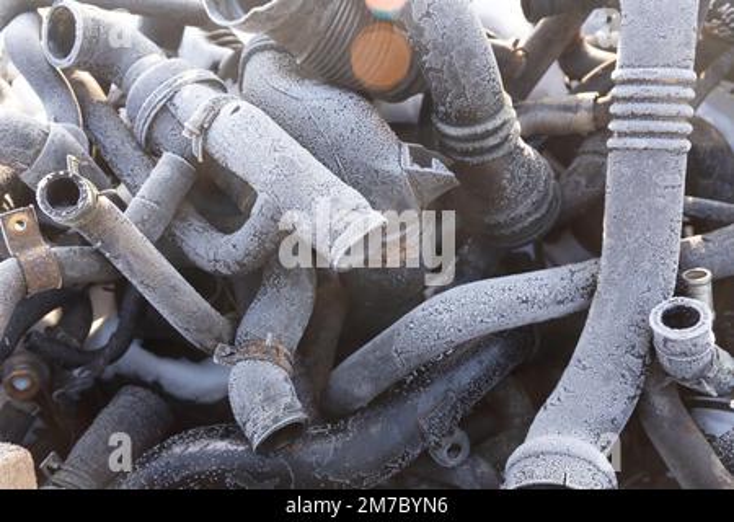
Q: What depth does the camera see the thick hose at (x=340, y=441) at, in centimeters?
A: 102.4 cm
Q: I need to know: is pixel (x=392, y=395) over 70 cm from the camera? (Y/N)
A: Y
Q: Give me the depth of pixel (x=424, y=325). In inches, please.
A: 39.8 in
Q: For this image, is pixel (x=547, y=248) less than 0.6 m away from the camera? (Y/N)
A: N
